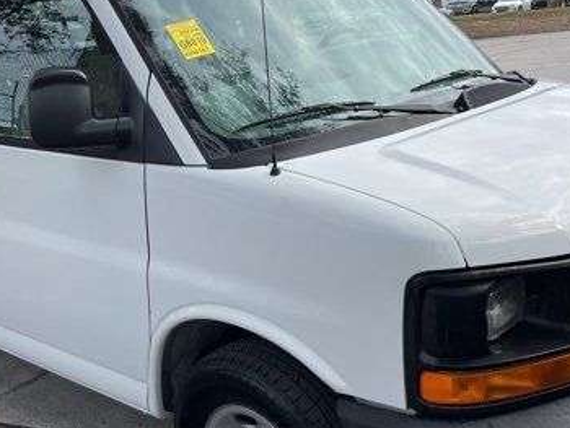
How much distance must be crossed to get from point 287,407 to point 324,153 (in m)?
0.76

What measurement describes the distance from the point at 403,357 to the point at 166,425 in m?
1.97

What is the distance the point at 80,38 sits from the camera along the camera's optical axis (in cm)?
288

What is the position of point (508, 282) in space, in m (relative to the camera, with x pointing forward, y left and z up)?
(2.14, -0.57, -0.18)

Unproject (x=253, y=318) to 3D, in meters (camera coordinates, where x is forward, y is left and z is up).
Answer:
(2.41, 0.09, -0.31)

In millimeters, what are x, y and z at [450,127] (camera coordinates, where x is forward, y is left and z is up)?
(2714, -535, 280)

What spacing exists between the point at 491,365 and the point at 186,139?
1.12 m

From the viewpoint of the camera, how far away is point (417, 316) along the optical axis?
209cm

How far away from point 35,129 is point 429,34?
1.72 metres

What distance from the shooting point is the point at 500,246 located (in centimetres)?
207

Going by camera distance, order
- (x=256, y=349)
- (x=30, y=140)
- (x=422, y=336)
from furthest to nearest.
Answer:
(x=30, y=140) → (x=256, y=349) → (x=422, y=336)

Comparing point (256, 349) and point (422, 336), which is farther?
point (256, 349)

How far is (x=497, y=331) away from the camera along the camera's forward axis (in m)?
2.14

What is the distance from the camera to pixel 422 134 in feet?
8.69

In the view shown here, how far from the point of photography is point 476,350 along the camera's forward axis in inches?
82.7

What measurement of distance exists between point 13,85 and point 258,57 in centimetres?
104

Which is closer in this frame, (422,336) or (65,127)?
(422,336)

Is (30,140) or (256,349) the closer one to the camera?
(256,349)

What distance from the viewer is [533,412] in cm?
214

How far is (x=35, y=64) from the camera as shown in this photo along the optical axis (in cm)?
307

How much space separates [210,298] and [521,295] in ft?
2.99

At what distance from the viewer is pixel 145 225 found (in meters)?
2.69

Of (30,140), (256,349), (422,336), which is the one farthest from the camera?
(30,140)
